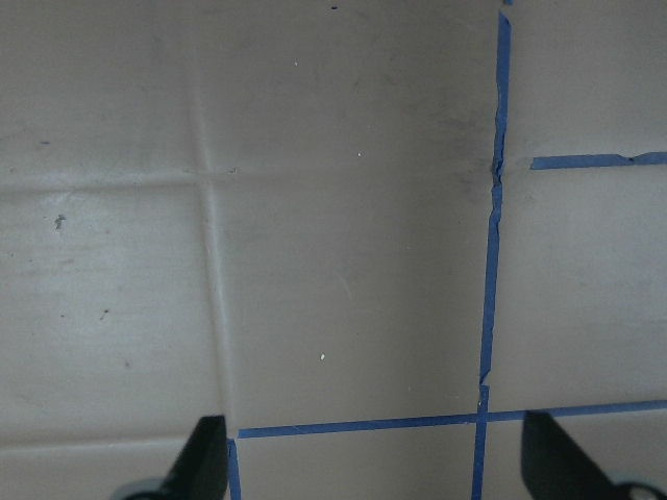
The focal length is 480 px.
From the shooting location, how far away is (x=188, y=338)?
0.42m

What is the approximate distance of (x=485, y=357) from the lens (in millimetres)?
447

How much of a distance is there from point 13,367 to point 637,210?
561mm

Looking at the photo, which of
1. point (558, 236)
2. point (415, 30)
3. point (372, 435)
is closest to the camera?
point (415, 30)

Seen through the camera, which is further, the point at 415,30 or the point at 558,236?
the point at 558,236

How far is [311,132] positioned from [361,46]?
0.245 feet

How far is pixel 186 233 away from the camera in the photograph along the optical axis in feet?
1.31

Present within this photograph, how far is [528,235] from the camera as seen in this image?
416 millimetres

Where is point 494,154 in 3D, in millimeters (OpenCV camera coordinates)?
(128, -78, 395)

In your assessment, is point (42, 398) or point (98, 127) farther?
point (42, 398)

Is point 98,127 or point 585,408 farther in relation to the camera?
point 585,408

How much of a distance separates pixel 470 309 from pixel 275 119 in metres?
0.24

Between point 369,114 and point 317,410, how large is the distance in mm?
271

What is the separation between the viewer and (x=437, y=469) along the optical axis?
0.48 m

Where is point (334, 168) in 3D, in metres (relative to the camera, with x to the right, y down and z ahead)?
(-0.003, -0.066, 0.390)

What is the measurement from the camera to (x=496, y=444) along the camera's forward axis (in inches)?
18.80

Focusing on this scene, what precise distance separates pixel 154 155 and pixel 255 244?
106 mm

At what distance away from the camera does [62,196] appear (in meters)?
0.39

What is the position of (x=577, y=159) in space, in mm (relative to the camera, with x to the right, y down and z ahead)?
(199, -74, 399)

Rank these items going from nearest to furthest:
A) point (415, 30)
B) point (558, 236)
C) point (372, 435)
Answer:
point (415, 30) → point (558, 236) → point (372, 435)

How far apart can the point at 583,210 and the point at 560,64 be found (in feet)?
0.41

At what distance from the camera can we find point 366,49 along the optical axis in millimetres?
366

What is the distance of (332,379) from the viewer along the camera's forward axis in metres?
0.44
